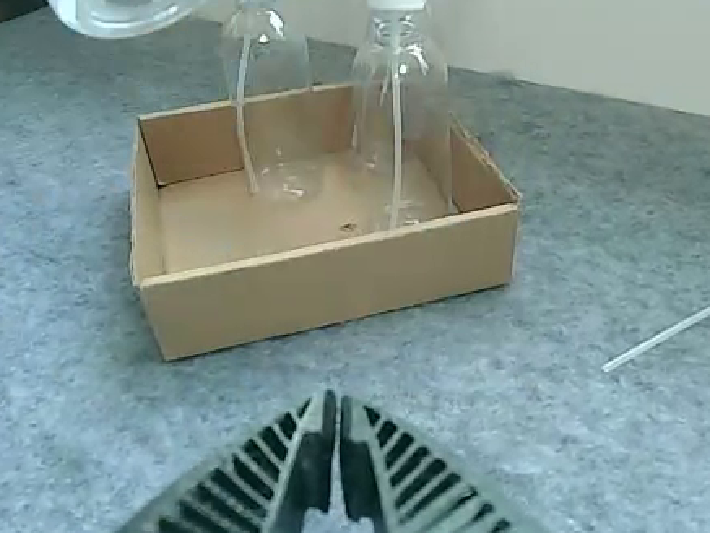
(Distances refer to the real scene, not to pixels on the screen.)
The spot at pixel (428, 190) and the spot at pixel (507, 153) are 0.094 m apart.
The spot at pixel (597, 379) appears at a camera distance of 0.272 m.
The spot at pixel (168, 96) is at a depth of 0.514 m.
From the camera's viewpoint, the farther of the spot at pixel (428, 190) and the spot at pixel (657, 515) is the spot at pixel (428, 190).
